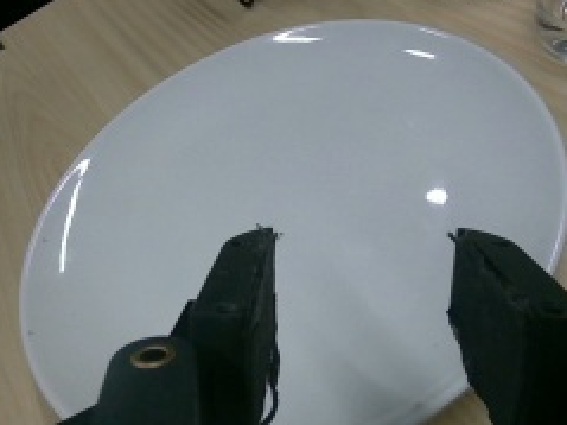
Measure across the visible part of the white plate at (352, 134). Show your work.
True span ≈ 18.9 cm
Opposite edges: (37, 379), (550, 122)
Span in pixels = sqrt((550 - 37)^2 + (379 - 122)^2) = 574 px
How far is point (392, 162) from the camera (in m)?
0.205
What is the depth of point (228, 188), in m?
0.222
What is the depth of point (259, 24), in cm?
30.7
